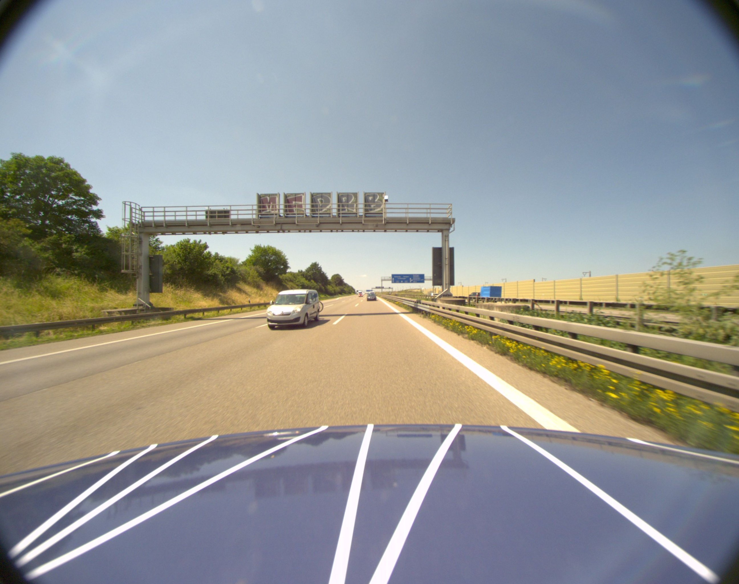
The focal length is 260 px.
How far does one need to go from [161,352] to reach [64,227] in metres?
23.4

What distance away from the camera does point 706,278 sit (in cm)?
2162

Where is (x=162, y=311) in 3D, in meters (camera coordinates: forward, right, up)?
(18.71, -15.04, -1.20)

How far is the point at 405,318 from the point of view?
51.0ft

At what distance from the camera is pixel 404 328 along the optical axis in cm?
1135

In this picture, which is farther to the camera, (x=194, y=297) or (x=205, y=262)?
(x=205, y=262)

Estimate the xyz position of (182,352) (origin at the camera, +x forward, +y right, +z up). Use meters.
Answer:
(7.98, -5.79, -1.78)

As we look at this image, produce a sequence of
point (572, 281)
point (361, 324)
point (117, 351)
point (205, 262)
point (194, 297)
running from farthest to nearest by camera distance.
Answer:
point (572, 281) > point (205, 262) > point (194, 297) > point (361, 324) > point (117, 351)

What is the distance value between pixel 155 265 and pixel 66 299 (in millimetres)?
4757

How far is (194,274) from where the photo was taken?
29.8 m

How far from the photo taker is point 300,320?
1162 cm

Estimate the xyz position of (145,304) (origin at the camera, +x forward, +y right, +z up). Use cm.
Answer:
(1711, -1488, -61)

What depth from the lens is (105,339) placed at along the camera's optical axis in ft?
36.6

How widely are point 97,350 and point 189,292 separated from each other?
68.2ft

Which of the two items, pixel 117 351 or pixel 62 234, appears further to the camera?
pixel 62 234

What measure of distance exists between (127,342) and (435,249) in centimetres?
1705

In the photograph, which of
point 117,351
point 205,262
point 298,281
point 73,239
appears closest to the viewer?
point 117,351

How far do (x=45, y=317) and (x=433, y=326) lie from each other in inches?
777

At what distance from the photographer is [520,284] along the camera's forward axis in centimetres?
4878

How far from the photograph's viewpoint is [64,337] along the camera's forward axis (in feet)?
42.4

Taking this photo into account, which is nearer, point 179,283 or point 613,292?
point 179,283

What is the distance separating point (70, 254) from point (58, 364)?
18074 mm

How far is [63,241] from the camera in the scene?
61.5 feet
